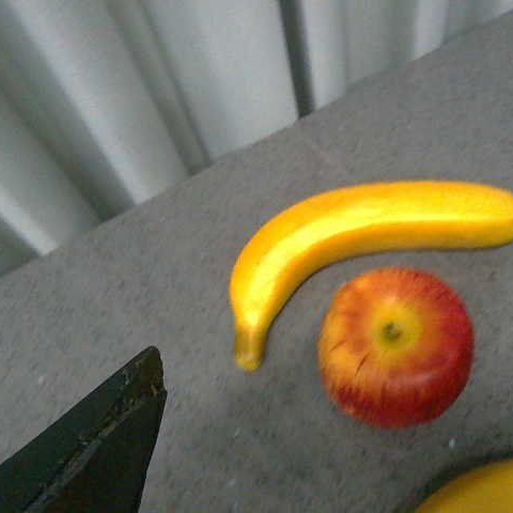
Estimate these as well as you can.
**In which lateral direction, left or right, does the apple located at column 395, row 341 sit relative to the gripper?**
right

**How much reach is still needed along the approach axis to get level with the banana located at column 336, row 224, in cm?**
15 cm

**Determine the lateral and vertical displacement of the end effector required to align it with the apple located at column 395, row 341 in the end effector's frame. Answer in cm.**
3 cm right and 4 cm down

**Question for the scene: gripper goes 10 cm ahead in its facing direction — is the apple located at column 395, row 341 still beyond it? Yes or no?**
no

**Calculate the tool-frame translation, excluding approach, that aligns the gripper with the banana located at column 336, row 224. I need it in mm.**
16 mm right and 36 mm down

